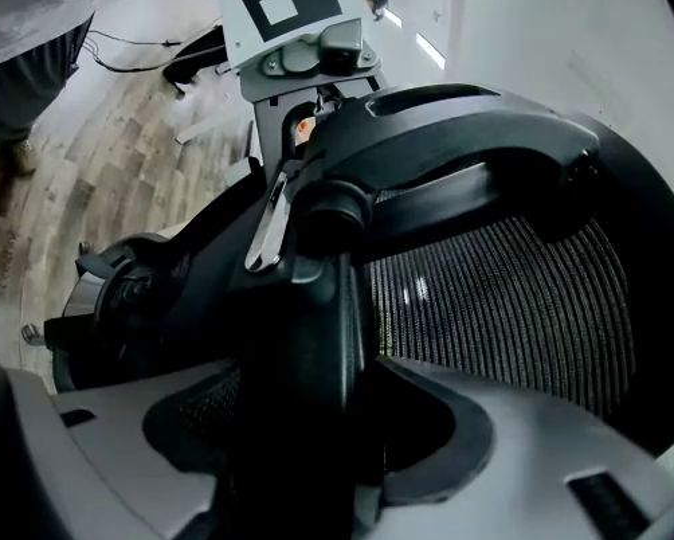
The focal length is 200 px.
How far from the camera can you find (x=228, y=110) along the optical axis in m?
1.17

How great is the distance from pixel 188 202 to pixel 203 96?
4.509 ft

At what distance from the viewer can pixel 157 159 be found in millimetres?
1091

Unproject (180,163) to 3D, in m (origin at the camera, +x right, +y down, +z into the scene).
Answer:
(-1.356, -0.933, 1.323)

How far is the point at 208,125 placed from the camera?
48.31 inches

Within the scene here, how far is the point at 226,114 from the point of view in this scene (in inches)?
46.77

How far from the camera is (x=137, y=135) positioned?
879 mm

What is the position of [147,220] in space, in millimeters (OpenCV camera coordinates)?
(-1326, -329, 1038)

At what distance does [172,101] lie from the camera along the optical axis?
1.13 m

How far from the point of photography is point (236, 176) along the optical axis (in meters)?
1.90

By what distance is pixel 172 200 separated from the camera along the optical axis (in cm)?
126.1

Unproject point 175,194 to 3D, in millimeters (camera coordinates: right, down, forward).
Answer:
(-1323, -617, 1288)

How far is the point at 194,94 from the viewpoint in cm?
136.5
